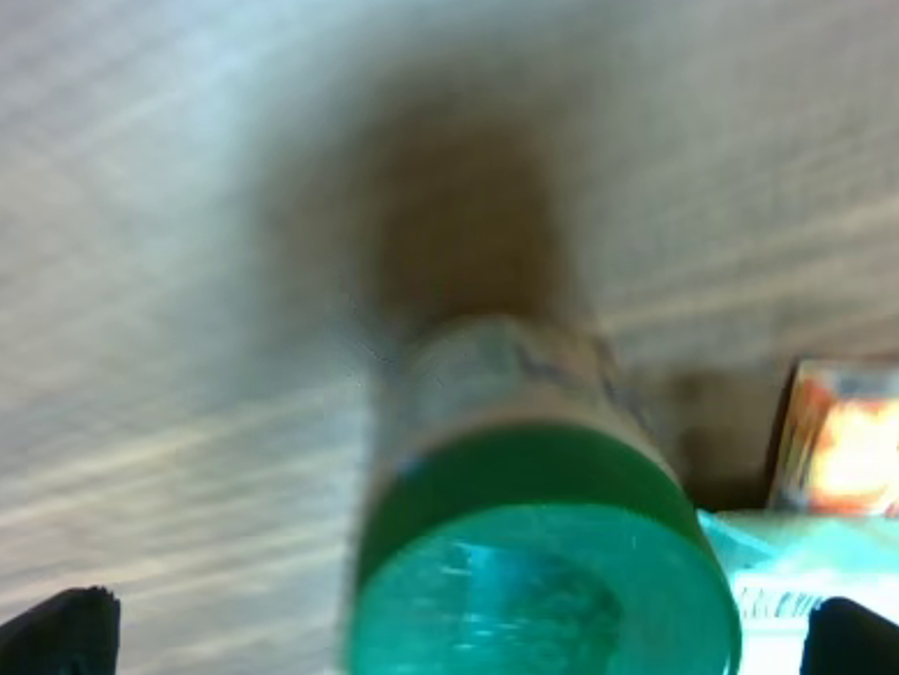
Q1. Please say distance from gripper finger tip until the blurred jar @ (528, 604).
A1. Around 12 millimeters to the blurred jar @ (528, 604).

